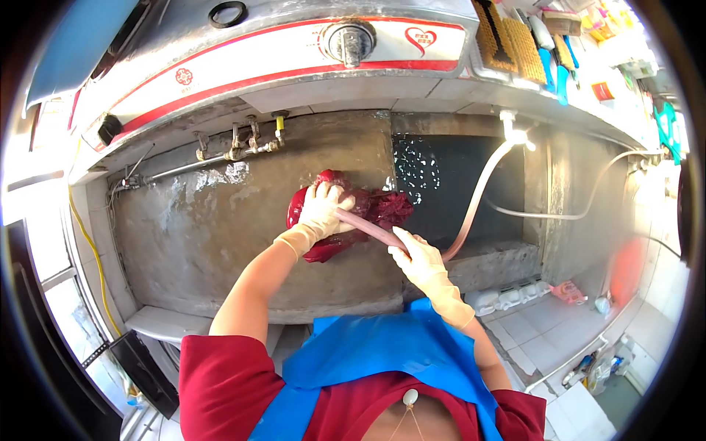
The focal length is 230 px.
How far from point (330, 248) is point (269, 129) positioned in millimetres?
356

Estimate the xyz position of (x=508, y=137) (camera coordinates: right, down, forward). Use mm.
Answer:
(379, -178, 425)

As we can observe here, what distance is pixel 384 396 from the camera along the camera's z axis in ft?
0.55

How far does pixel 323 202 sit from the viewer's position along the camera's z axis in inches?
19.96

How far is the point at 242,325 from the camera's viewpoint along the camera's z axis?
23.7 cm

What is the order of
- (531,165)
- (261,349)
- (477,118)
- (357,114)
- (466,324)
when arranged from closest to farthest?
(261,349), (466,324), (357,114), (477,118), (531,165)

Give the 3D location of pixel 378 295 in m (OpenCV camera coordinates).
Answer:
(0.086, 0.267, 0.681)

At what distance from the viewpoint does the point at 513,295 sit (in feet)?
3.88

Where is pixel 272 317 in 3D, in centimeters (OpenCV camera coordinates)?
(-24.5, 33.3, 62.2)

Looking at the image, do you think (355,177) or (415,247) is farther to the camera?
(355,177)

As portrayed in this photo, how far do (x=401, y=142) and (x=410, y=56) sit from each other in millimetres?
514

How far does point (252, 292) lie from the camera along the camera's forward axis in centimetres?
29.3

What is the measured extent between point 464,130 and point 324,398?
2.420ft

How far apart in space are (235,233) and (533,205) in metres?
1.09

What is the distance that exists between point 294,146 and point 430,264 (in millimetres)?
440

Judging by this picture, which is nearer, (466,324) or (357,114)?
(466,324)

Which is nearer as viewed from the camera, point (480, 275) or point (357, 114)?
point (357, 114)

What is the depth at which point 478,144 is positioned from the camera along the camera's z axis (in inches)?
26.95

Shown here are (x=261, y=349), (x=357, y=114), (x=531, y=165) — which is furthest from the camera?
(x=531, y=165)

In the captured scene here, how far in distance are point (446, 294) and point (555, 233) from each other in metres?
0.64

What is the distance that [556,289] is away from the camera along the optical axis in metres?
1.06

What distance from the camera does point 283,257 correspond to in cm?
40.2

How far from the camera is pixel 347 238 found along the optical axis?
0.58 meters
